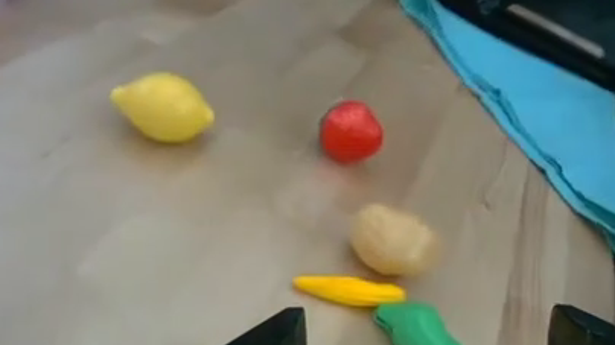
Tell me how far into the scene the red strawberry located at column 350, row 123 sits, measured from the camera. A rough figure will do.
Roughly 35cm
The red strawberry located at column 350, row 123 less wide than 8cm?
Yes
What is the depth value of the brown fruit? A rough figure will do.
Roughly 30cm
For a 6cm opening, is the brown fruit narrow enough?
Yes
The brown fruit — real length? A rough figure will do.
Roughly 6cm
